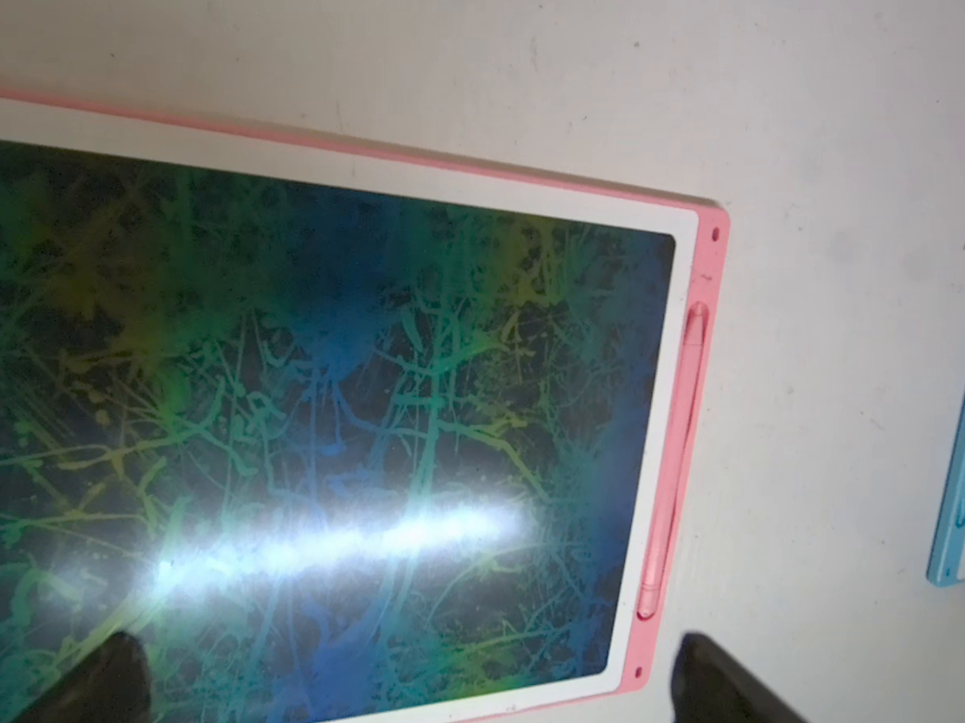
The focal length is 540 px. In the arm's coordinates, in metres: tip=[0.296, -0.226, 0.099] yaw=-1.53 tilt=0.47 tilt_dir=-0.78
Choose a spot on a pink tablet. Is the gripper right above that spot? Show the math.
Pink tablet: pixel (260, 423)
Spot straight below the gripper: (320, 485)
Offset right in the picture ~ -0.018 m
Offset up in the picture ~ 0.021 m
Picture right, in the arm's axes = (cos(yaw), sin(yaw)) = (cos(-1.53), sin(-1.53)) = (0.041, -0.999)
Picture up, in the arm's axes = (-sin(yaw), cos(yaw)) = (0.999, 0.041)
Move = offset right * picture right + offset up * picture up = -0.018 * (0.041, -0.999) + 0.021 * (0.999, 0.041) = (0.020, 0.019) m
Target = tip + move = (0.296, -0.226) + (0.020, 0.019) = (0.316, -0.207) m
Distance to move = sqrt(0.020**2 + 0.019**2) = 0.028 m
Lined up (within 0.02 m)? 0.028 >= 0.02, so no
